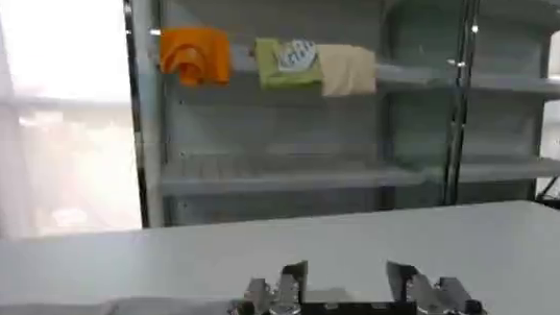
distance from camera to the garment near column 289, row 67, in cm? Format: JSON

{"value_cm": 103.1}

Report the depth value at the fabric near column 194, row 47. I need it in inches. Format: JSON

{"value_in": 36.7}

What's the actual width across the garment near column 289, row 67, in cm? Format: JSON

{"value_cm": 18.7}

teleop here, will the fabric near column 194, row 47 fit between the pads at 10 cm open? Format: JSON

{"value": false}

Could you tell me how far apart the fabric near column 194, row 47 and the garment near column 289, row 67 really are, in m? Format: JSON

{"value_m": 0.267}

